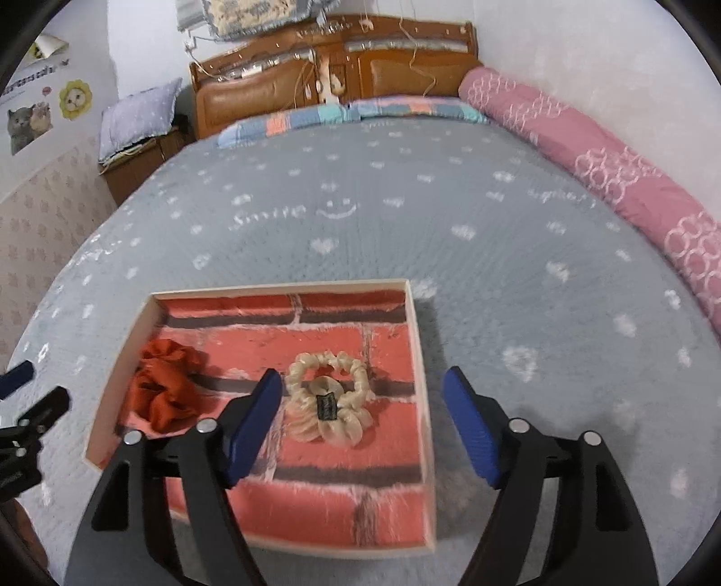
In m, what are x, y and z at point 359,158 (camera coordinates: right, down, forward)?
(-0.006, -0.356, 0.661)

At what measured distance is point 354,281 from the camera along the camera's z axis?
0.280 metres

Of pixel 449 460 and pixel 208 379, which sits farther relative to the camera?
pixel 208 379

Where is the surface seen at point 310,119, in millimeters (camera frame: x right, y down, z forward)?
(-227, -780, 1038)

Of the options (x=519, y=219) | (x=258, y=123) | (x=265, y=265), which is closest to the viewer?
(x=265, y=265)

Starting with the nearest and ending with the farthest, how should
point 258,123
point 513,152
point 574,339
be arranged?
point 574,339, point 513,152, point 258,123

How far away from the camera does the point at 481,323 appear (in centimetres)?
26.9

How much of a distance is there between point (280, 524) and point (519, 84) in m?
1.590

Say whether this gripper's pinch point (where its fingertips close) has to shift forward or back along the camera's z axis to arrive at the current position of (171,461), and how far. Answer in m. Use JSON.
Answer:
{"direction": "back", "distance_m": 0.071}

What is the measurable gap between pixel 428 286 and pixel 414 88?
4.826 feet

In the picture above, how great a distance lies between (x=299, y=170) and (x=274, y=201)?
0.570 ft

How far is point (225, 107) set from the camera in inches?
48.04

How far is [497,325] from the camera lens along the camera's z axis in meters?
0.263

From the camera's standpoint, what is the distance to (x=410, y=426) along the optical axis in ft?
0.669

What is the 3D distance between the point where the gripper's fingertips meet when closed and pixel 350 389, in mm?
112

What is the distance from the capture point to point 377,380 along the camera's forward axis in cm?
23.7

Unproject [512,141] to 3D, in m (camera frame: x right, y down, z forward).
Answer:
(0.550, -0.563, 0.792)

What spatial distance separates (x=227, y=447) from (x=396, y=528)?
0.524ft

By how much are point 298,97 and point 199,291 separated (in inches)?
57.37

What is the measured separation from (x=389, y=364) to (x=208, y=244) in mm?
376

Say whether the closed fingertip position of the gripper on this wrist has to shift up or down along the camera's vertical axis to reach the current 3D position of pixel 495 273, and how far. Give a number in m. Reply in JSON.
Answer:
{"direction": "up", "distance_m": 0.064}

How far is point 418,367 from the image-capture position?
8.36 inches

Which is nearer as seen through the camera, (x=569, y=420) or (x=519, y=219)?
(x=569, y=420)

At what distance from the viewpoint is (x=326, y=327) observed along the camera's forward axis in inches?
11.10

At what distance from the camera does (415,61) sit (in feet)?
3.719

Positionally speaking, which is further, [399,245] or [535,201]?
[535,201]

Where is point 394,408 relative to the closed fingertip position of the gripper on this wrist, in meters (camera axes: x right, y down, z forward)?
(0.026, 0.057, 0.088)
